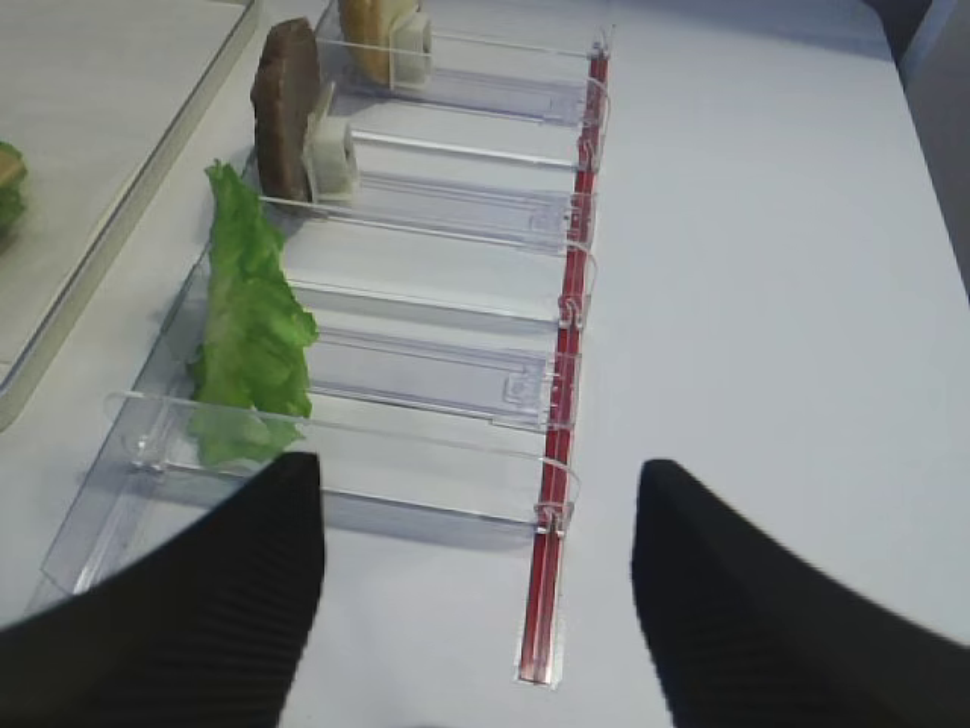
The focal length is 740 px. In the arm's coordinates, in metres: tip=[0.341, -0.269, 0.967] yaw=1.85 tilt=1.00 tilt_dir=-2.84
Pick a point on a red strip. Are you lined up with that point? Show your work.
Red strip: at (555, 501)
Going straight down, the gripper lands at: (499, 694)
Error right in the image ~ 0.024 m
Error up in the image ~ 0.073 m
Image right, in the arm's axes = (cos(yaw), sin(yaw)) = (cos(1.85), sin(1.85)) = (-0.276, 0.961)
Image up, in the arm's axes = (-sin(yaw), cos(yaw)) = (-0.961, -0.276)
Move = error right * image right + error up * image up = 0.024 * (-0.276, 0.961) + 0.073 * (-0.961, -0.276) = (-0.077, 0.003) m
New position = tip + move = (0.341, -0.269) + (-0.077, 0.003) = (0.264, -0.266) m
Length of the move = sqrt((-0.077)**2 + 0.003**2) = 0.077 m
Lined up (within 0.02 m)? 0.077 >= 0.02, so no
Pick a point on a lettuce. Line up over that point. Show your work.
Lettuce: at (250, 325)
Going straight down, the gripper lands at: (499, 694)
Error right in the image ~ -0.086 m
Error up in the image ~ 0.109 m
Image right, in the arm's axes = (cos(yaw), sin(yaw)) = (cos(1.85), sin(1.85)) = (-0.276, 0.961)
Image up, in the arm's axes = (-sin(yaw), cos(yaw)) = (-0.961, -0.276)
Move = error right * image right + error up * image up = -0.086 * (-0.276, 0.961) + 0.109 * (-0.961, -0.276) = (-0.081, -0.113) m
New position = tip + move = (0.341, -0.269) + (-0.081, -0.113) = (0.260, -0.382) m
Length of the move = sqrt((-0.081)**2 + (-0.113)**2) = 0.139 m
Lined up already (within 0.02 m)? 0.139 >= 0.02, so no
